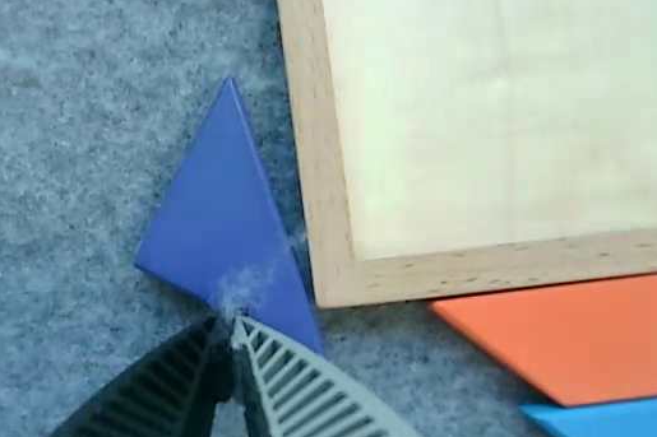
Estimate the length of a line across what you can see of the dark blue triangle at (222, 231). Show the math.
Actual size ~ 3.2 cm
Endpoints: (135, 261), (278, 213)
Size in pixels = sqrt((278 - 135)**2 + (261 - 213)**2) = 151 px
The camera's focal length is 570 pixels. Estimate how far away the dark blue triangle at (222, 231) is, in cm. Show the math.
Depth = focal length * actual size / size in pixels = 570 * 3.2 / 151 = 12.1 cm
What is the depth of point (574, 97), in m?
0.12
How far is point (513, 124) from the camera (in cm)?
12.5
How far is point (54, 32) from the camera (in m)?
0.14
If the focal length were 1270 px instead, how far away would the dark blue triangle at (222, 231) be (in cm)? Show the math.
Depth = focal length * actual size / size in pixels = 1270 * 3.2 / 151 = 26.9 cm
